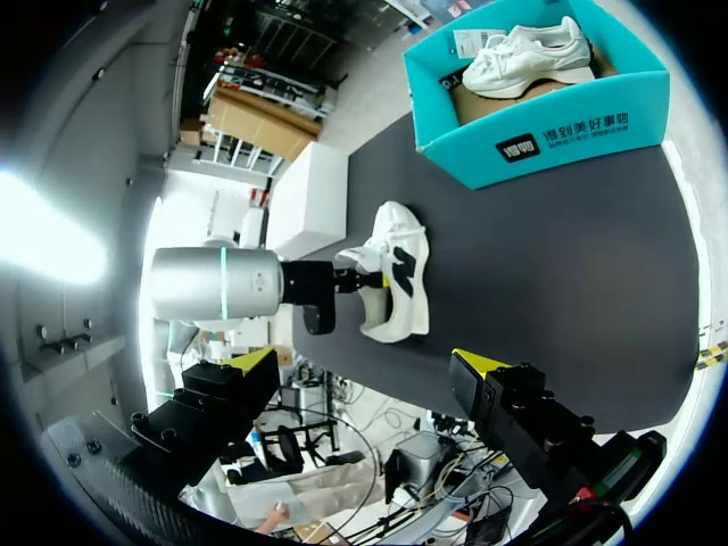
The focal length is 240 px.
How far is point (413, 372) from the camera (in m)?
0.450
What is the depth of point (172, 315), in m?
0.227
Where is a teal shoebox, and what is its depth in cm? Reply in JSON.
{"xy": [489, 141], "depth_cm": 25.1}
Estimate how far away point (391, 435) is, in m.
1.416
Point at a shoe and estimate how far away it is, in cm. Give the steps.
Position in the image: (395, 250)
Opposite edges: (375, 221), (406, 337)
Size in the image = √((406 − 375)² + (337 − 221)²) = 120 px
Physical size ≈ 23.1 cm
Distance from the camera = focal length × physical size ÷ size in the image = 240 × 23.1 ÷ 120 = 46.2 cm
